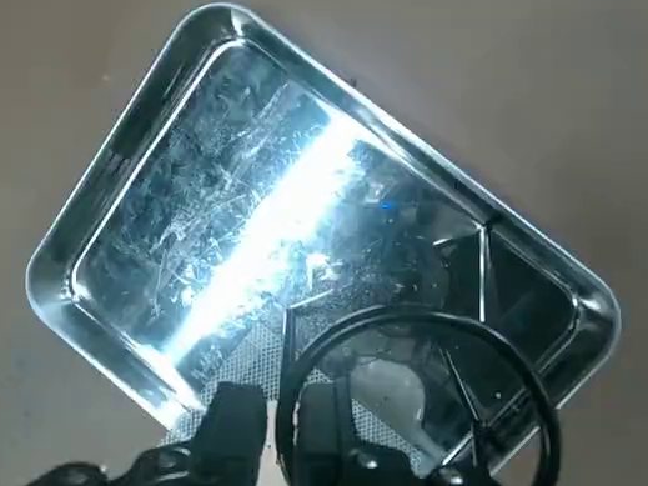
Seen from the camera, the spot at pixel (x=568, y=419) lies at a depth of 10 inches.
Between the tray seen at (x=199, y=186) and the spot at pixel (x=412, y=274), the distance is 5 inches.
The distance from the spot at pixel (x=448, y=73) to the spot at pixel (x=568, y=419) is 7 inches.
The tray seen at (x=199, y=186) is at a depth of 11 inches.
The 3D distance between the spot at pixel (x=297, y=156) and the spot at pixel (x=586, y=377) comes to 7 inches.
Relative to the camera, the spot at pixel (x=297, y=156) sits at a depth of 10 inches.
